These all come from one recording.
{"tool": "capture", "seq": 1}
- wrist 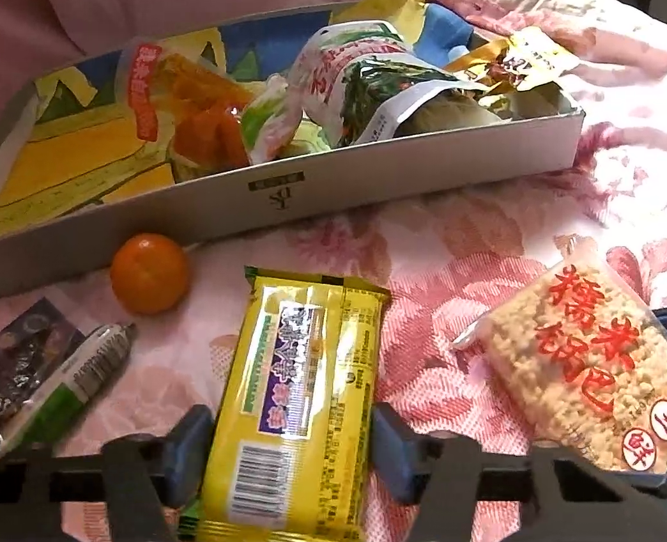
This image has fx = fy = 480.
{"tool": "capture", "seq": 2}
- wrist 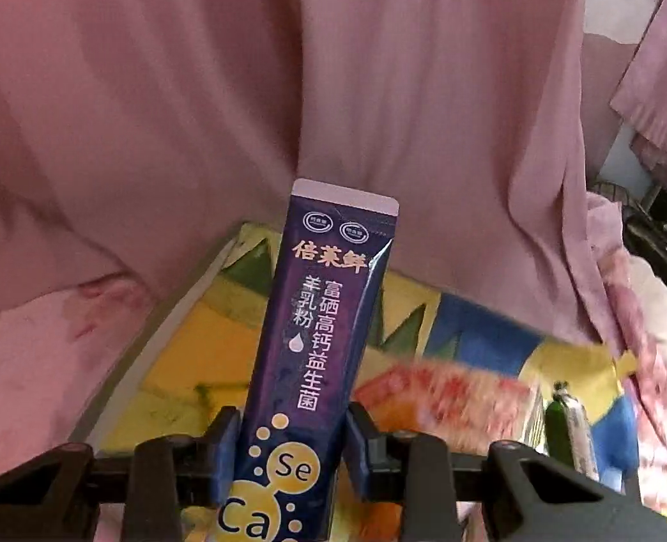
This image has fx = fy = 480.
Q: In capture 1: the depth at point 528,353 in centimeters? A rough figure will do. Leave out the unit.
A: 16
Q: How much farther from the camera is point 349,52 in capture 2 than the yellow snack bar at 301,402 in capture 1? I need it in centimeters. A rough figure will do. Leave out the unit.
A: 20
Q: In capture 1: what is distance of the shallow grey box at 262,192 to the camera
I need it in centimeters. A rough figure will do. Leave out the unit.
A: 20
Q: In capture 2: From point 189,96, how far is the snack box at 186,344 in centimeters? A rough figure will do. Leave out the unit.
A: 19
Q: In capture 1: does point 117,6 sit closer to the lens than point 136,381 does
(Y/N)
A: N
